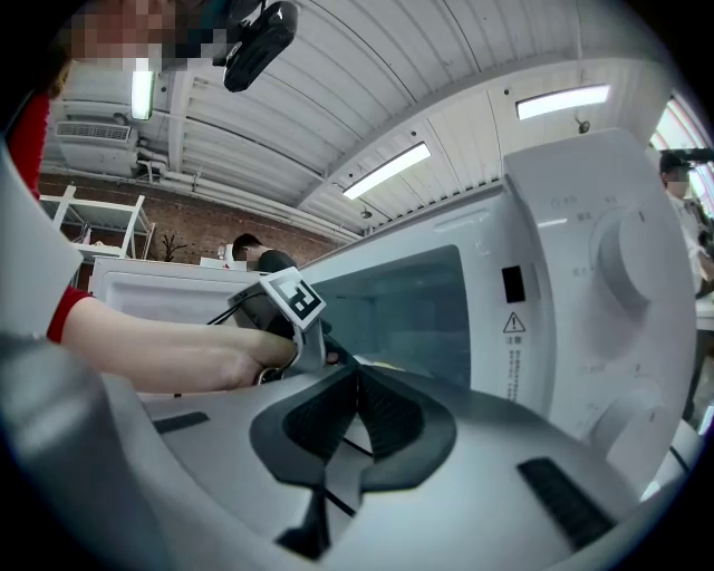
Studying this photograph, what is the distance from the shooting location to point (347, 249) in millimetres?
143

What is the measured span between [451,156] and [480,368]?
252.9 centimetres

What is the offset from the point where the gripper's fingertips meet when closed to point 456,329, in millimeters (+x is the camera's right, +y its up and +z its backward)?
(210, -43, -205)

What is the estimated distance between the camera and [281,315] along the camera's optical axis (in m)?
0.156

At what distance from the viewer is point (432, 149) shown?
1.598 meters

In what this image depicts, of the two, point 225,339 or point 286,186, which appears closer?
point 225,339

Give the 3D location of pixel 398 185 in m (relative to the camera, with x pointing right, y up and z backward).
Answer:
(0.609, 1.454, -2.277)

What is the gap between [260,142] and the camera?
53.55 inches

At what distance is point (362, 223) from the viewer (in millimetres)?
3385

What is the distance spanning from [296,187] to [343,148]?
95.5 cm

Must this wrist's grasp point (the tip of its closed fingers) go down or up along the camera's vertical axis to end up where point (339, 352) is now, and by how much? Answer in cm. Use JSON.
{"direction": "down", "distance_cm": 3.3}

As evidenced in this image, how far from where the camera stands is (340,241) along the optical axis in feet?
11.175

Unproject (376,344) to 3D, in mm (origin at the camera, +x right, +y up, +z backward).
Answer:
(50, -165, -436)

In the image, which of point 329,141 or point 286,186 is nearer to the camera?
point 329,141

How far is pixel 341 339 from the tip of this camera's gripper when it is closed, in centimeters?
28.4

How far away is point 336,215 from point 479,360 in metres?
3.252

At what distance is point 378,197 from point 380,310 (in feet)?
8.508

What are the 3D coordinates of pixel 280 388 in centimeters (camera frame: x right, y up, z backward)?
(-3.7, -5.0, -6.8)

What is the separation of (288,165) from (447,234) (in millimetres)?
2420

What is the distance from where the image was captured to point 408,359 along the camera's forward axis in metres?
0.381

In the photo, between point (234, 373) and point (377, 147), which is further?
point (377, 147)

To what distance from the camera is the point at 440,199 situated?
258.7 cm

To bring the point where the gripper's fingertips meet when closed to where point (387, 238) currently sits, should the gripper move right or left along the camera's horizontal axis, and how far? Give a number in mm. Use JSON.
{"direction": "right", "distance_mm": 28}

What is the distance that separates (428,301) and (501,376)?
11.70 inches

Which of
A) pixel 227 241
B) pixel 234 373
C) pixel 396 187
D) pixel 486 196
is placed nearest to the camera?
pixel 486 196

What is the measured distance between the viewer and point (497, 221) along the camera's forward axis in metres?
0.069

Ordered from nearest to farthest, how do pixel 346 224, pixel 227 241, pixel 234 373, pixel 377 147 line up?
pixel 234 373 → pixel 377 147 → pixel 227 241 → pixel 346 224
